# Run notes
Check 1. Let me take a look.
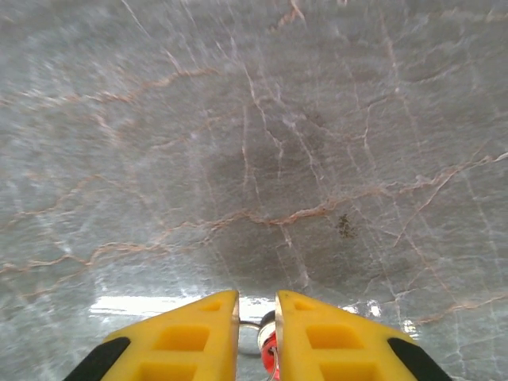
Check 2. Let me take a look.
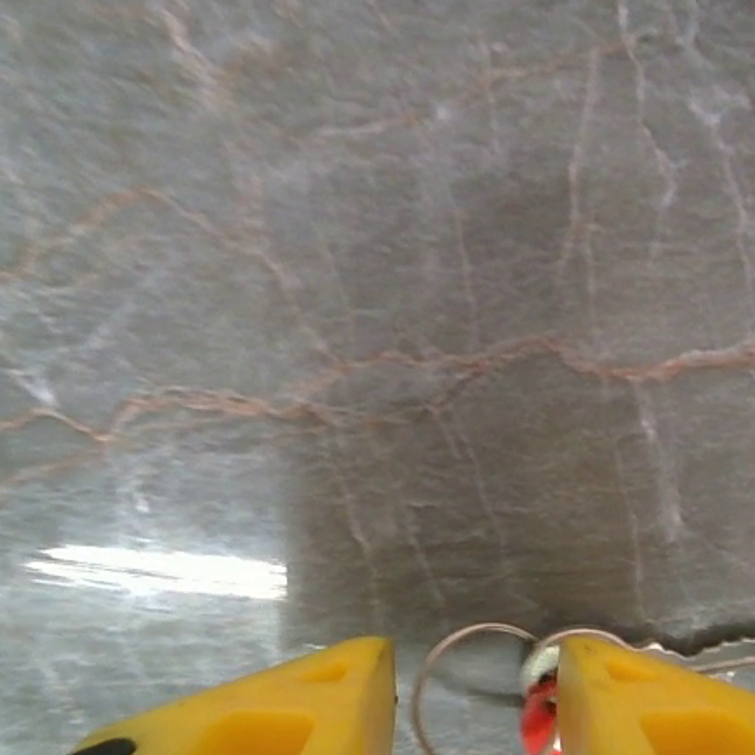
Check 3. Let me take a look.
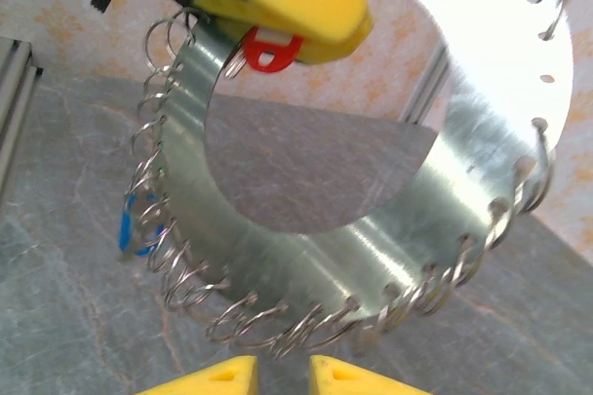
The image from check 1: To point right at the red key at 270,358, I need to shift 4 mm right and 34 mm down.
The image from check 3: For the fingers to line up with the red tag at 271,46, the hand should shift 5 mm left.
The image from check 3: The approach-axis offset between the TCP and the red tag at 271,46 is 90 mm.
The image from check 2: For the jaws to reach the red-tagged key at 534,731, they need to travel 9 mm right, 18 mm down and 4 mm forward.
